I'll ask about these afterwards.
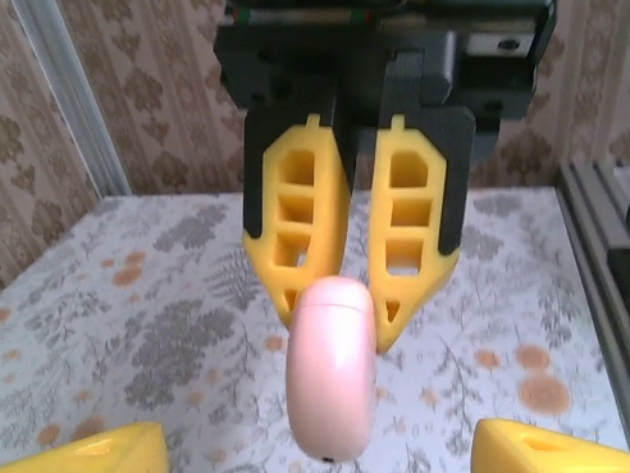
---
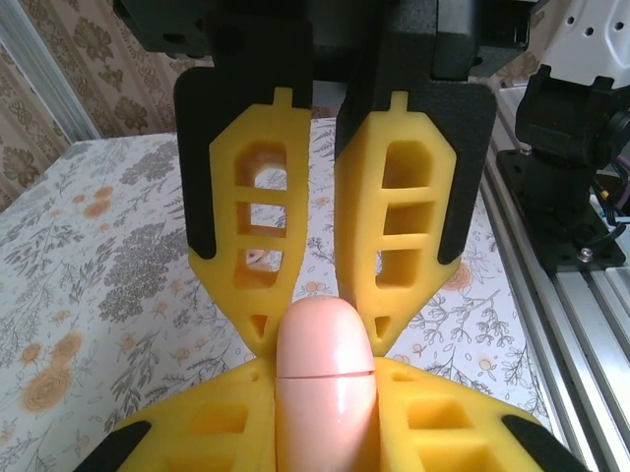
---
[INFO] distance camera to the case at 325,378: 7 cm
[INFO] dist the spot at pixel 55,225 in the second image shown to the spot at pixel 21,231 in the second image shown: 5 cm
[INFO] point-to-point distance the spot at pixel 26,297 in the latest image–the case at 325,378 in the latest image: 52 cm
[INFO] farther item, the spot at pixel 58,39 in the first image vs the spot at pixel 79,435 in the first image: the spot at pixel 58,39 in the first image
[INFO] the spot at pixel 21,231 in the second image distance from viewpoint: 55 cm
